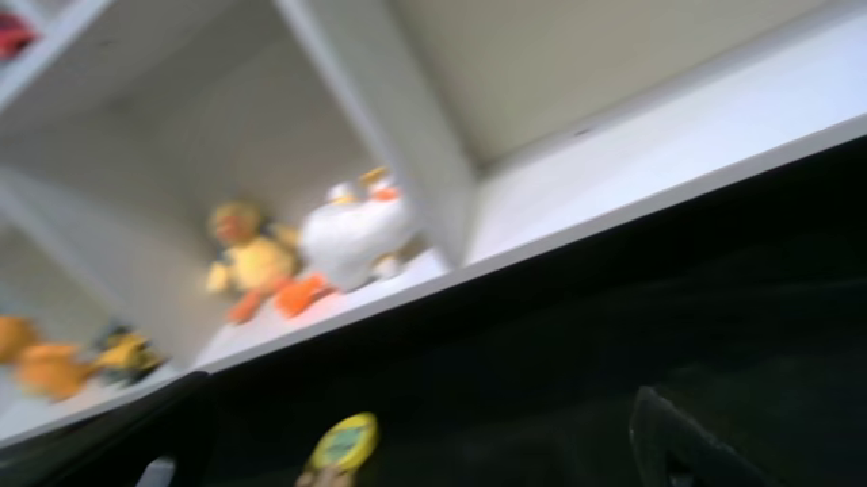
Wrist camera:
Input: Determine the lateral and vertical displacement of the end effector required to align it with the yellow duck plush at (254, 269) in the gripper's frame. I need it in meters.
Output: Move 0.199 meters left and 0.176 meters down.
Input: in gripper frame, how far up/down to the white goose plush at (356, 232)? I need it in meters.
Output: Move the gripper 0.086 meters down.
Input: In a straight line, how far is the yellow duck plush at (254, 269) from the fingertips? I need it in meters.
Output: It measures 0.428 meters.
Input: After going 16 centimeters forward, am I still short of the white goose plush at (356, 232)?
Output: yes
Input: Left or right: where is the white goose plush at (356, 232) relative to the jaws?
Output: Easy: left.
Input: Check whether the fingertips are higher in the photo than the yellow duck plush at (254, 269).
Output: No.
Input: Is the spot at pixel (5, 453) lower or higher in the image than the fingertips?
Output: In the image, the spot at pixel (5, 453) appears lower than the fingertips.
